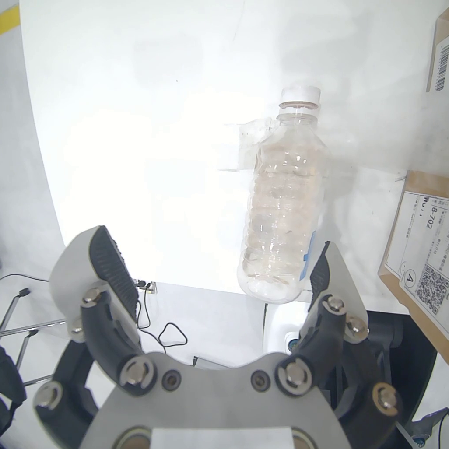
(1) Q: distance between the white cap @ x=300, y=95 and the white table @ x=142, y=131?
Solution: 16.8 cm
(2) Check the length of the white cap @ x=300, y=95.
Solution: 2.8 cm
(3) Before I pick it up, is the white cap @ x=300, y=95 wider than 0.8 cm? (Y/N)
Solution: Y
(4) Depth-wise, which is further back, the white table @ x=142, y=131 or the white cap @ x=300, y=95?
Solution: the white table
